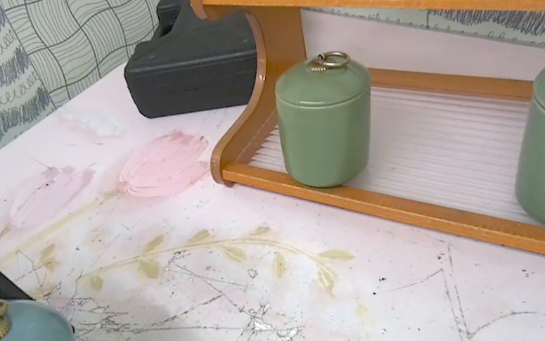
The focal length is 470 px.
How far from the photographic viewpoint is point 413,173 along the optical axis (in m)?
0.415

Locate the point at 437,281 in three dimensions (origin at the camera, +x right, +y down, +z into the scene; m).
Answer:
(0.121, 0.077, 0.342)

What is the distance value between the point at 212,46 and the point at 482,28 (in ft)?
1.050

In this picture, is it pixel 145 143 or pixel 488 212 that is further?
pixel 145 143

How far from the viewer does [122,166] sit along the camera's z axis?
0.536 meters

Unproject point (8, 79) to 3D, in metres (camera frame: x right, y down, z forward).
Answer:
(-0.356, -0.111, 0.658)

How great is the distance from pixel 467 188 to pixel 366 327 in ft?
0.467

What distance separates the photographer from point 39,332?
0.727 ft

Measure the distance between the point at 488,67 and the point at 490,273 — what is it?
0.262 metres

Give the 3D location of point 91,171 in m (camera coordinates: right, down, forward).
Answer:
(-0.206, 0.003, 0.541)

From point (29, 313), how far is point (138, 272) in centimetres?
18.2

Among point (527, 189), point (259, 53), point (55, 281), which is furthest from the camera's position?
point (259, 53)

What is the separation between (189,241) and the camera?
42.6 centimetres

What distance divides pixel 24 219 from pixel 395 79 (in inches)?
16.31

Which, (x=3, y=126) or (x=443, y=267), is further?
(x=3, y=126)

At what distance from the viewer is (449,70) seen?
1.774ft

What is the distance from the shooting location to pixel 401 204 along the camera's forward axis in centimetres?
37.8

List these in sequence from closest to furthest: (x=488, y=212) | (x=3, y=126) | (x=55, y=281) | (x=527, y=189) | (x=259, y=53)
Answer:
(x=527, y=189), (x=488, y=212), (x=55, y=281), (x=259, y=53), (x=3, y=126)

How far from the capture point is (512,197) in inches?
14.72

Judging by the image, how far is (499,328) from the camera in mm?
306

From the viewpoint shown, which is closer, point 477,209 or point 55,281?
point 477,209

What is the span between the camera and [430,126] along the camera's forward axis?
17.94 inches

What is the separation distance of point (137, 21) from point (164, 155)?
1.107 feet
